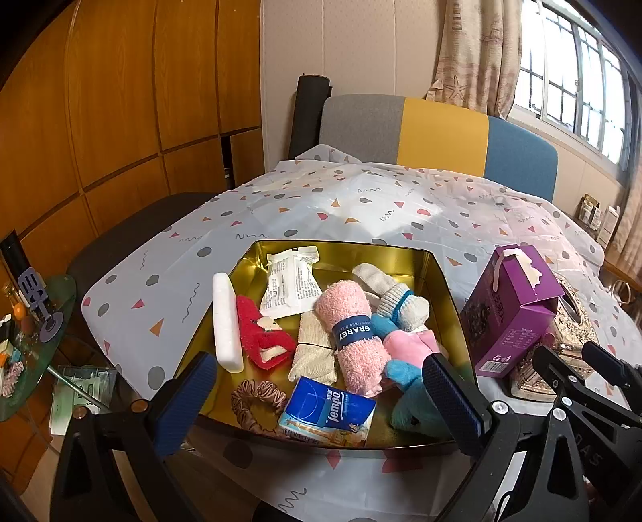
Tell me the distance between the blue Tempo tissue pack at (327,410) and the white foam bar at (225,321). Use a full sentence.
A string stretched from the blue Tempo tissue pack at (327,410) to the white foam bar at (225,321) would measure 0.126 meters.
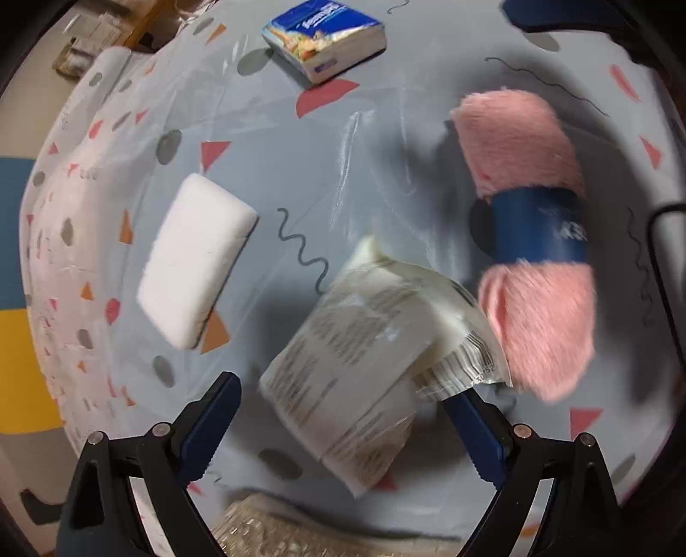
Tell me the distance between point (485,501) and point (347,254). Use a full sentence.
A string stretched from point (485,501) to point (347,254) would measure 0.177 meters.
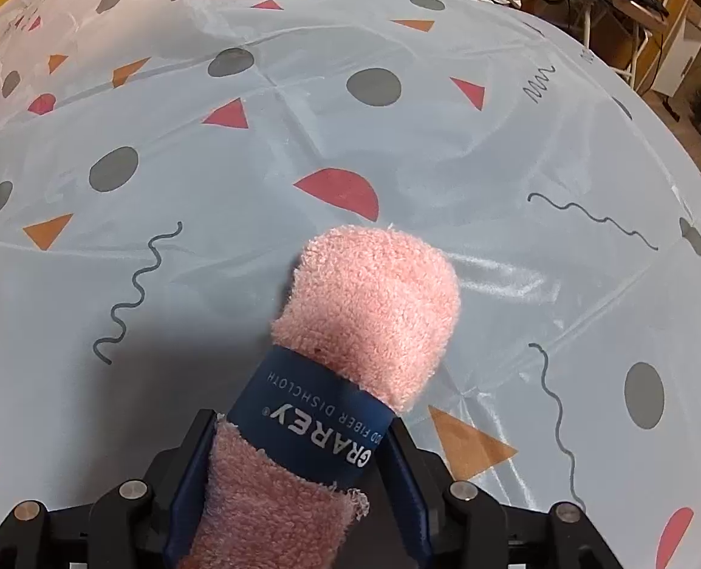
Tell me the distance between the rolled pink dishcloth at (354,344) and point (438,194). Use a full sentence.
A string stretched from the rolled pink dishcloth at (354,344) to point (438,194) would measure 0.099 meters.
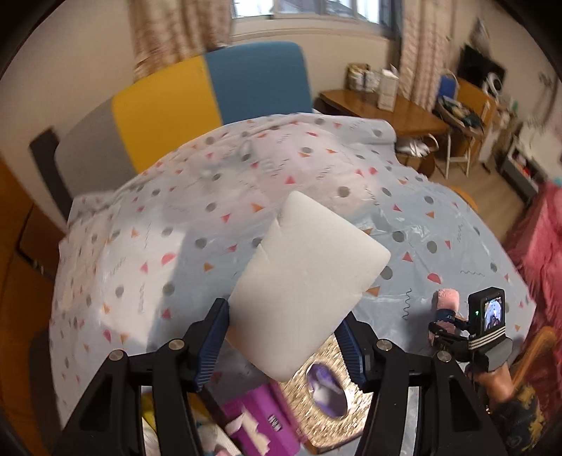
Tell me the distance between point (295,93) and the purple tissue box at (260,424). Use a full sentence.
A string stretched from point (295,93) to the purple tissue box at (260,424) would measure 0.961 meters.
